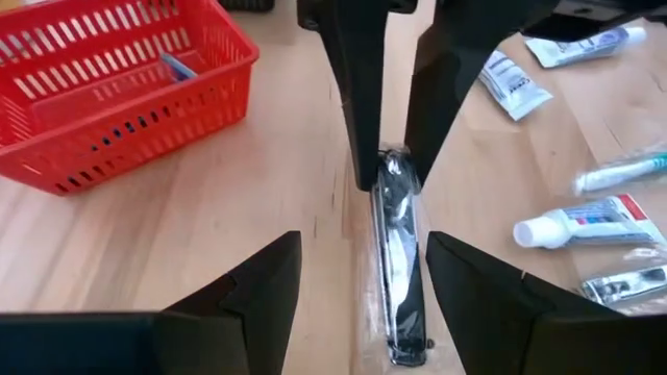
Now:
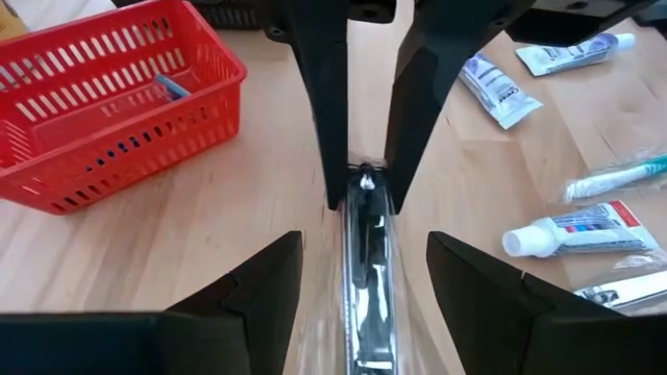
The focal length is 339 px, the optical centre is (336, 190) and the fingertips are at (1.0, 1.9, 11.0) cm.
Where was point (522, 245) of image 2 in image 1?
[534, 235]
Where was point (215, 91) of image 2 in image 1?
[225, 72]
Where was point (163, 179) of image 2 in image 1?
[168, 162]
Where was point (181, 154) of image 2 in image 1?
[188, 136]
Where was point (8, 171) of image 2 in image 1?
[9, 149]
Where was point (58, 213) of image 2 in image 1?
[61, 193]
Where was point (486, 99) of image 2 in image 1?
[496, 89]
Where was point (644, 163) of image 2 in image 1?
[653, 157]
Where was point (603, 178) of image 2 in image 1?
[613, 172]
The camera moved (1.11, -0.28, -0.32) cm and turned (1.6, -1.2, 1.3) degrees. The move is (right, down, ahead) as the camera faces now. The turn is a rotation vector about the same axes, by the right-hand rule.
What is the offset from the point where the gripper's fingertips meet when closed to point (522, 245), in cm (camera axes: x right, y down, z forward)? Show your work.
Match in image 1: (534, 235)
Lens distortion: small
Without the rotation = (534, 235) rotated by (-1.6, 1.2, -1.3) degrees = (546, 241)
Parallax in x = 546 - 522 = 24 px
Pixels from centre = 546 - 336 = 210 px
Depth = (focal length * move right - pixels from centre * move ahead) / parallax = (339 * 1.11 - 210 * (-0.32)) / 24 = (376.29 - (-67.2)) / 24 = 443.49 / 24 = 18.5 cm
Right of the camera = (x - centre x) * depth / focal length = (522 - 336) * 18.5 / 339 = 10.2 cm
Down from the camera = (y - centre y) * depth / focal length = (245 - 190) * 18.5 / 339 = 3.0 cm
Offset = (right, down, depth) - fingertips = (10.2, 3.0, 18.5) - (1.0, 1.9, 11.0) = (9.2, 1.1, 7.5) cm
If I closed now, would that point be between the fingertips? no
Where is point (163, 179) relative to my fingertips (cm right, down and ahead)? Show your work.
Match in image 1: (168, 162)
Lens distortion: small
Without the rotation = (168, 162) rotated by (-1.6, 1.2, -1.3) degrees = (177, 175)
Parallax in x = 177 - 163 = 14 px
Pixels from centre = 177 - 336 = -159 px
Depth = (focal length * move right - pixels from centre * move ahead) / parallax = (339 * 1.11 - (-159) * (-0.32)) / 14 = (376.29 - 50.88) / 14 = 325.41 / 14 = 23.2 cm
Right of the camera: about -12.0 cm
Down from the camera: about -0.8 cm
Offset = (right, down, depth) - fingertips = (-12.0, -0.8, 23.2) - (1.0, 1.9, 11.0) = (-13.0, -2.7, 12.2) cm
If I closed now, would that point be between the fingertips? no
